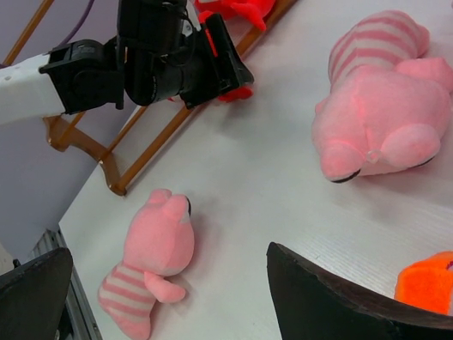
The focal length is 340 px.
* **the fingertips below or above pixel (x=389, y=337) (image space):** Above
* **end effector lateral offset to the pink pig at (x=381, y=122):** Right: 0.169 m
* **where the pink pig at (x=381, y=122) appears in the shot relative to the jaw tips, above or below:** Above
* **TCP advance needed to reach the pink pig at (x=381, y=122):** 0.147 m
